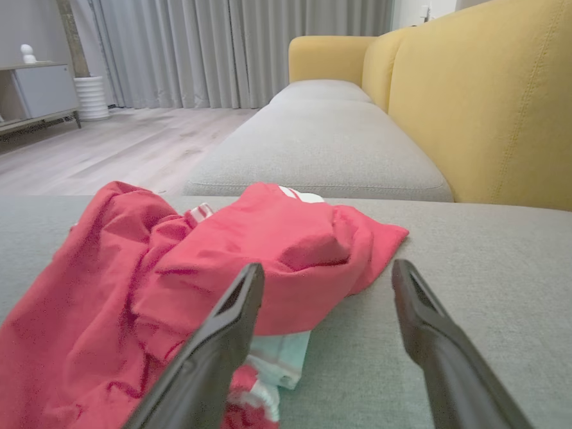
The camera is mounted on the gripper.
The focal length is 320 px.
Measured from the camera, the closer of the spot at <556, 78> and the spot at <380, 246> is the spot at <380, 246>.
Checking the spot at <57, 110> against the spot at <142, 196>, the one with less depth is the spot at <142, 196>.
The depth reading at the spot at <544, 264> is 275 millimeters.
